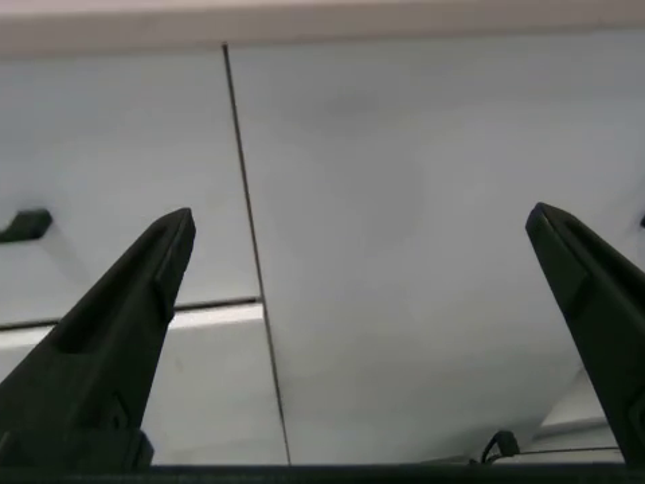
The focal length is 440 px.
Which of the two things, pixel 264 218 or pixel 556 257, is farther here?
pixel 264 218

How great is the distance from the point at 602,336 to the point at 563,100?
255 mm

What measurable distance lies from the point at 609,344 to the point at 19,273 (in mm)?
382

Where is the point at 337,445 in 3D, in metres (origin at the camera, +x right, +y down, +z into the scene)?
(0.021, 0.279, 0.598)

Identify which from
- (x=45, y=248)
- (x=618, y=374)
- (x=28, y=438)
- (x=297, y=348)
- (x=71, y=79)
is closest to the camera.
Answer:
(x=28, y=438)

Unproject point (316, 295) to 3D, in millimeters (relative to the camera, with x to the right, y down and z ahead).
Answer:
(-6, 47, 392)

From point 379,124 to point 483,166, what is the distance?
0.090m

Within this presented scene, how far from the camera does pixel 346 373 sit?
48.3 centimetres

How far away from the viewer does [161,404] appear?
436mm

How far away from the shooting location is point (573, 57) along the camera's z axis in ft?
0.902

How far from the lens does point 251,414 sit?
476 millimetres

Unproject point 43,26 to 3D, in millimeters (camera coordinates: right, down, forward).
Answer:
(-139, -108, 223)

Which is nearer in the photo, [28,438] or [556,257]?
[28,438]

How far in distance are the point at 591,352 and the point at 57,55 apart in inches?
10.80

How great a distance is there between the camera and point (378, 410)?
550 mm

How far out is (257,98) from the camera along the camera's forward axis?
0.267 m

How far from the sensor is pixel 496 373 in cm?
53.0

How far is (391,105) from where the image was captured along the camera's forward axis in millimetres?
281

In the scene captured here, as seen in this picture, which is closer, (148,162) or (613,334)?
(613,334)

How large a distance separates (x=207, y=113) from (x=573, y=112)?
0.811ft

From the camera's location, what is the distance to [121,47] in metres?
0.236

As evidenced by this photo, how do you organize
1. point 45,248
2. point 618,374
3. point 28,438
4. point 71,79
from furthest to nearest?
point 45,248, point 71,79, point 618,374, point 28,438

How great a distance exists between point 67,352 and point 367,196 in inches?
10.43
